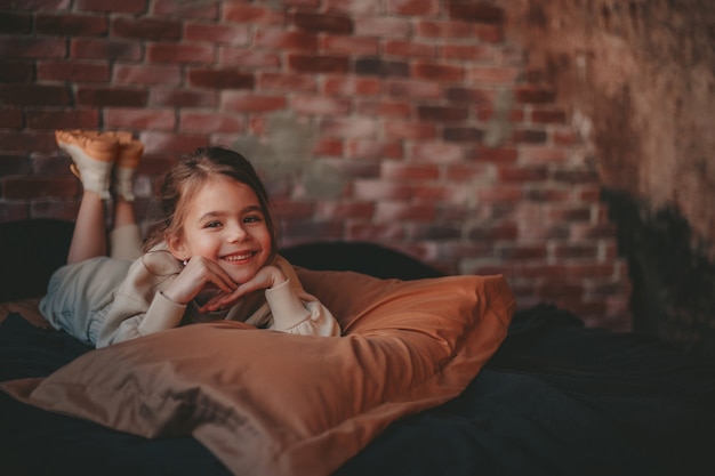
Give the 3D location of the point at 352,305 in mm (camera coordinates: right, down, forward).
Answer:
(-12, 155, 1513)

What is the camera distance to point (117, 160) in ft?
5.94

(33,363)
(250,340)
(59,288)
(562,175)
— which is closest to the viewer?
(250,340)

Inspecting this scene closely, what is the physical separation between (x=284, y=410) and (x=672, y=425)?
0.59 metres

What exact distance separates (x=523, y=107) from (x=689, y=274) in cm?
81

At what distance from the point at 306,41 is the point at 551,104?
91 centimetres

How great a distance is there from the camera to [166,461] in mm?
828

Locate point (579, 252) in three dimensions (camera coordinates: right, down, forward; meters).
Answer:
(0.81, 0.05, 2.40)

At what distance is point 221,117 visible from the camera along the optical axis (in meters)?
2.14

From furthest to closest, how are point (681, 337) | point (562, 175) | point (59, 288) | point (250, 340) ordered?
point (562, 175), point (681, 337), point (59, 288), point (250, 340)

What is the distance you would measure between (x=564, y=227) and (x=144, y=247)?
1509 mm

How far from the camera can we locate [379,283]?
1576mm

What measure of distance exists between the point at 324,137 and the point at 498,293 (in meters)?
1.01

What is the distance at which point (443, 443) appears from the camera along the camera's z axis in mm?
907

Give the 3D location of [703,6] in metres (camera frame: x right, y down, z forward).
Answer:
(0.90, -0.60, 1.71)

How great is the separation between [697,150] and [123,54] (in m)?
1.72

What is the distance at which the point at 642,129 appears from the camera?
6.83 ft

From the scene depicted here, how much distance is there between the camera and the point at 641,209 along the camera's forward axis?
2180mm

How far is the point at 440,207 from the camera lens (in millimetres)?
2309

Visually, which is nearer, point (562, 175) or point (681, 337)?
point (681, 337)

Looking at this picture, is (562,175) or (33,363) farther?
(562,175)

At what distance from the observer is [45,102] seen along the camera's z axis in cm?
202

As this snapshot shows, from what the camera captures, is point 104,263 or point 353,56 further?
point 353,56
